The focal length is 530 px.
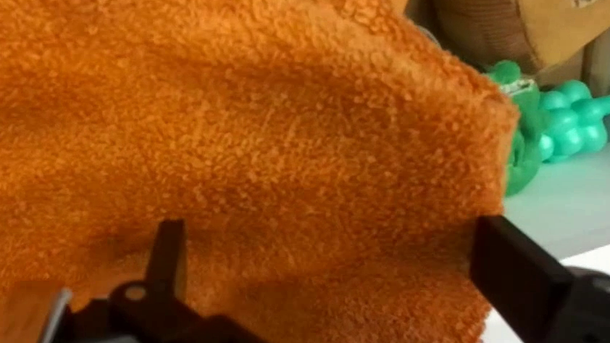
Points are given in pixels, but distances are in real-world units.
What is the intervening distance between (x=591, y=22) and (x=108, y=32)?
19.6 centimetres

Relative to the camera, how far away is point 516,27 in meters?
0.227

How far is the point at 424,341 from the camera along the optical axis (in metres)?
0.170

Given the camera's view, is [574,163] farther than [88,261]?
Yes

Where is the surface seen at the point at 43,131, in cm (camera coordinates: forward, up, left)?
(13.4, 1.1, 6.9)

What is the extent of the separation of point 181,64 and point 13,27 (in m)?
0.041

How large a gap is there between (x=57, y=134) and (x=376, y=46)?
0.088 m

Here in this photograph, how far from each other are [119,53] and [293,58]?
0.045 meters

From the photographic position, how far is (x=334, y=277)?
0.538ft

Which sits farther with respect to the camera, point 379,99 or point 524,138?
point 524,138

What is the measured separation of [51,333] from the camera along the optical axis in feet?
0.308

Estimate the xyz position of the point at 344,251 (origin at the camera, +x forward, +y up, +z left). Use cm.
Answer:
(16.1, -2.4, -1.2)

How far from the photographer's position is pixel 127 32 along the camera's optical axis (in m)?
0.130

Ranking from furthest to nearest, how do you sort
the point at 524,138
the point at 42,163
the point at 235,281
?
the point at 524,138 → the point at 235,281 → the point at 42,163

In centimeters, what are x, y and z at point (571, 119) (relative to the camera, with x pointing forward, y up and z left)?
(27.7, 2.5, -12.9)

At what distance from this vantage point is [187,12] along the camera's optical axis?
13.1 centimetres

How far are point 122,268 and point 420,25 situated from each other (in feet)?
0.586

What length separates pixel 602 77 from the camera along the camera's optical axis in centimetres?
29.8

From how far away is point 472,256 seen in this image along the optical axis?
0.160m

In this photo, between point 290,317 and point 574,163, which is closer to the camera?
point 290,317

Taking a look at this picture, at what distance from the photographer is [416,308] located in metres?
0.167

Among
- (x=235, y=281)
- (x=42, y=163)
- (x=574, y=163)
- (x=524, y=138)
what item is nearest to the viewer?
(x=42, y=163)
